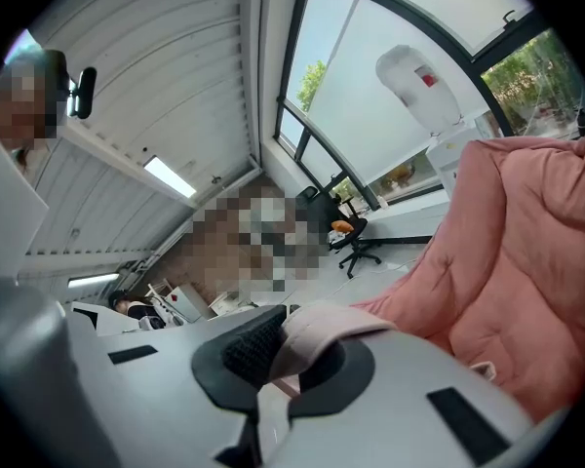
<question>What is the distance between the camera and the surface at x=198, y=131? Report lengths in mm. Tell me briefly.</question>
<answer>The z-distance from the camera to the surface at x=198, y=131 is 1741 millimetres.</answer>
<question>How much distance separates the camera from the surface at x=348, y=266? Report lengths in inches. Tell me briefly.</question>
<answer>From the lens, the surface at x=348, y=266 is about 81.1 inches away.</answer>
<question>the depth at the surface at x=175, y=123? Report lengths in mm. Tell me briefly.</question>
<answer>The camera sees the surface at x=175, y=123 at a depth of 1351 millimetres.</answer>
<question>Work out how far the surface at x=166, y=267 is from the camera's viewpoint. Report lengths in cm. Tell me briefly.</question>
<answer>Measured from the camera, the surface at x=166, y=267 is 323.9 centimetres away.</answer>
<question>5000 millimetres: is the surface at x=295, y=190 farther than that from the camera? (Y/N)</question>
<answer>N.</answer>
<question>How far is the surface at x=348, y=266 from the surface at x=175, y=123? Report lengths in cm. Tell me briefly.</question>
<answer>The 3D distance between the surface at x=348, y=266 and the surface at x=175, y=123 comes to 310.4 centimetres.</answer>
